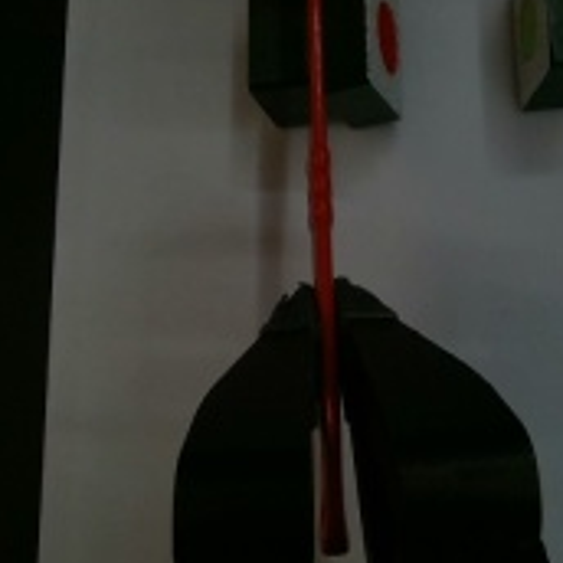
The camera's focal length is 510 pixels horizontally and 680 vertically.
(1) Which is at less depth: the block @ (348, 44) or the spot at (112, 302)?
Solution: block @ (348, 44)
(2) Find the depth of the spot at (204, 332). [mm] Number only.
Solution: 212
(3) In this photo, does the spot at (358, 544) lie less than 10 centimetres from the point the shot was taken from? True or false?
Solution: false
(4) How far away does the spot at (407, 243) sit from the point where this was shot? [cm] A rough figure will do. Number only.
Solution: 20
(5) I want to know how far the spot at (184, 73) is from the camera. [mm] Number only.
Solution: 221
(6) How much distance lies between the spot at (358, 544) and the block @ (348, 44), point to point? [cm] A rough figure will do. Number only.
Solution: 14
